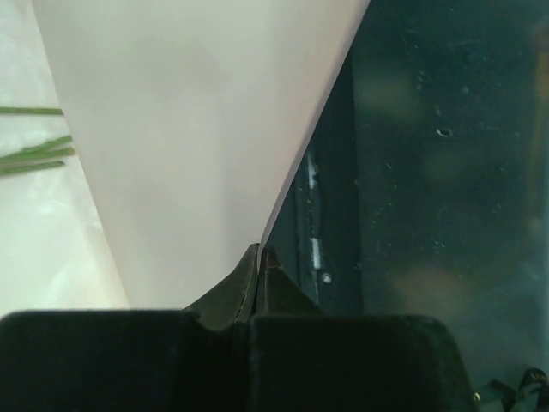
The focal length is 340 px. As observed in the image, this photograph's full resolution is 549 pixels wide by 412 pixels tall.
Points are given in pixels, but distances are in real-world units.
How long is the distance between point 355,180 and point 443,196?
0.138 m

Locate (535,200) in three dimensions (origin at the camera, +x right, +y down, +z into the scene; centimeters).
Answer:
(39.3, -1.5, 50.4)

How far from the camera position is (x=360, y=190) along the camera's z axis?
40.1 centimetres

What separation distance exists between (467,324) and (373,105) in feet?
1.133

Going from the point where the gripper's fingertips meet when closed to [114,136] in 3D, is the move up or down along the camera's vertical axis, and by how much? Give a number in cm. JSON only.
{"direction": "up", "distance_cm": 7.6}

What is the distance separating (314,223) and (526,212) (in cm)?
35.3

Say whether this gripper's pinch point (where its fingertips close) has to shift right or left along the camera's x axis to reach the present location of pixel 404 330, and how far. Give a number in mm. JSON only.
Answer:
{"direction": "right", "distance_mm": 19}

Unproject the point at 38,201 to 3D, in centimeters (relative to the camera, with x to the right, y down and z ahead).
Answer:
(-21.0, -0.8, 29.2)

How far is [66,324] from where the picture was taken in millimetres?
32

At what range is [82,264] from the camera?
0.311 meters

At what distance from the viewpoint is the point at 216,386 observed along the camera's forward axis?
55 millimetres

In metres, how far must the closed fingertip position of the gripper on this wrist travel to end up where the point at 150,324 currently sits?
0.117

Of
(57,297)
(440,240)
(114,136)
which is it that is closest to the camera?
(114,136)

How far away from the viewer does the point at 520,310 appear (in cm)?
51.8

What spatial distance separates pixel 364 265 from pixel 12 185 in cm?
37.0

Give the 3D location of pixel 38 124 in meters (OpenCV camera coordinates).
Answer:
(-0.207, -0.074, 0.289)

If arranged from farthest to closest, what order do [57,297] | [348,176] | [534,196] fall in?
[534,196] > [348,176] > [57,297]

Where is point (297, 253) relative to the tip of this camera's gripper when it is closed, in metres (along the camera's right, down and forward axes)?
(0.030, 0.031, 0.233)

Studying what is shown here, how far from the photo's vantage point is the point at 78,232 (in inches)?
12.05

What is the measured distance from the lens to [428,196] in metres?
0.437

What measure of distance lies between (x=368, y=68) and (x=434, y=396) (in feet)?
1.361

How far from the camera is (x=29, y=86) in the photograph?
0.934ft

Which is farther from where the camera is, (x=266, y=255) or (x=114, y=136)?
(x=114, y=136)

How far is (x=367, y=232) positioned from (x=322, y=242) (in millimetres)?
61

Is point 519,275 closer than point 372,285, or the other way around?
point 372,285

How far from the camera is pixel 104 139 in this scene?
0.268m

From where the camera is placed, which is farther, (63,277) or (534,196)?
(534,196)
